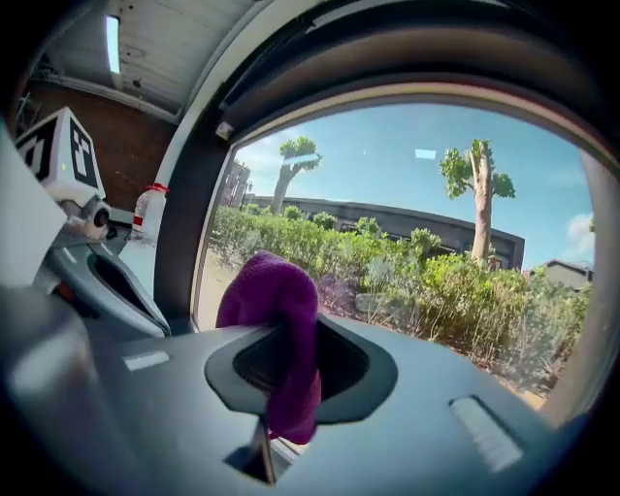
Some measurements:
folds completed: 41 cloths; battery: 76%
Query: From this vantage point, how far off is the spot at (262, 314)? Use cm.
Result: About 9.2 centimeters
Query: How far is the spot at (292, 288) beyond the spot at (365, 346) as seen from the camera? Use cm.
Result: About 3.0 centimeters
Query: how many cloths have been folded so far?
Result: 41 cloths
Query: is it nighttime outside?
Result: no, it's bright daylight
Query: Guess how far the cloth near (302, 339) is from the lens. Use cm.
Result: About 9.2 centimeters
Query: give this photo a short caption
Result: purple cloth by a sunny window
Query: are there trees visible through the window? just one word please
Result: yes
